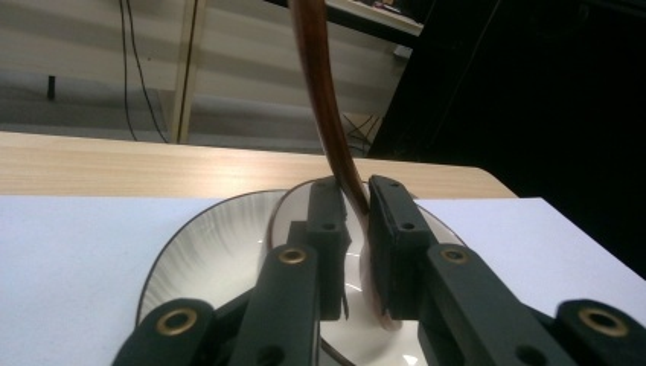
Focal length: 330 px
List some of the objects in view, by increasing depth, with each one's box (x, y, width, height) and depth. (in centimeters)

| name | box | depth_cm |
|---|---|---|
| white paper sheet | [0, 197, 646, 169] | 16.8 |
| white plate | [137, 185, 325, 181] | 19.1 |

